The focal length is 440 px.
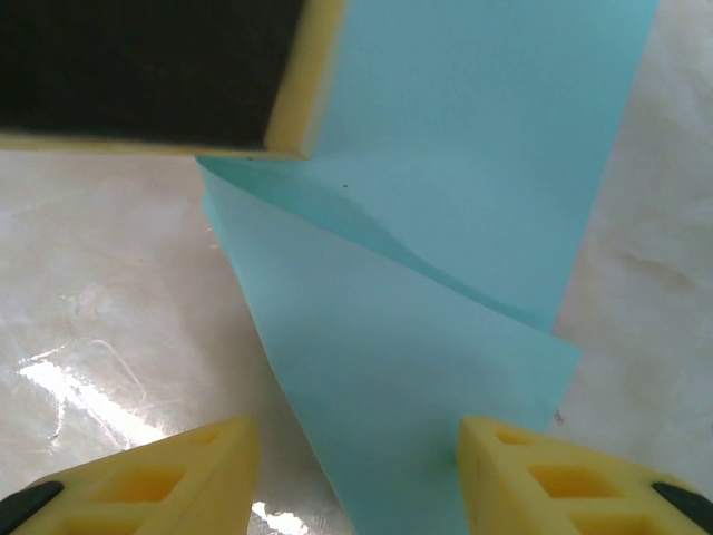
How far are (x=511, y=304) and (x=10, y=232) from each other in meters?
0.127

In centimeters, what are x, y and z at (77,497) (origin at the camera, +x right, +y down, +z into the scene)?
(-3.9, 3.1, 6.0)

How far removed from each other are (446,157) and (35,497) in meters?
0.106

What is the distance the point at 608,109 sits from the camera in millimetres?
119

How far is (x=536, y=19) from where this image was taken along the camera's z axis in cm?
11.7

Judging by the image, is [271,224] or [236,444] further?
[271,224]

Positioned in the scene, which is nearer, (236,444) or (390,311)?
(236,444)

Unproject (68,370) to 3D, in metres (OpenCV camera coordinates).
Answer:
(-0.070, 0.024, 0.106)

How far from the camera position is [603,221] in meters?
0.119

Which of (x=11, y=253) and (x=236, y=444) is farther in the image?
(x=11, y=253)

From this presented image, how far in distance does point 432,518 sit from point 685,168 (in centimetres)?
11.8

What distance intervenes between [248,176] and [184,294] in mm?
34

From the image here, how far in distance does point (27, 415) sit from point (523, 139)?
0.143m

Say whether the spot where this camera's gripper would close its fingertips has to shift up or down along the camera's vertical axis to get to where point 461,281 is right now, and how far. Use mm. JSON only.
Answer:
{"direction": "up", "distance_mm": 33}

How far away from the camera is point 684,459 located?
0.121 meters

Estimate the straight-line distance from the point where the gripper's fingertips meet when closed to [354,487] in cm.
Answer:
2.6

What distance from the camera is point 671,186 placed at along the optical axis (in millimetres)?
121

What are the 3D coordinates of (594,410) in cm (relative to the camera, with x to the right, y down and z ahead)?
(6.5, 3.8, 11.8)

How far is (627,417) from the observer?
0.391ft

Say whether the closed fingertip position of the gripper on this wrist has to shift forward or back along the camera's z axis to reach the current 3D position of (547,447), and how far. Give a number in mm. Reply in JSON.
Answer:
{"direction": "back", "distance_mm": 19}

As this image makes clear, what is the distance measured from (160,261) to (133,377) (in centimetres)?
2.9

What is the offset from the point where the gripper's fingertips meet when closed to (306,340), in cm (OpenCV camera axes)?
(-1.3, -1.8, 1.7)

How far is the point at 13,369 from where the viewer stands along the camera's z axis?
0.343 feet

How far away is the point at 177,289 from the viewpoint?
4.26 inches

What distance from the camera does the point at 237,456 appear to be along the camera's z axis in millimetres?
79
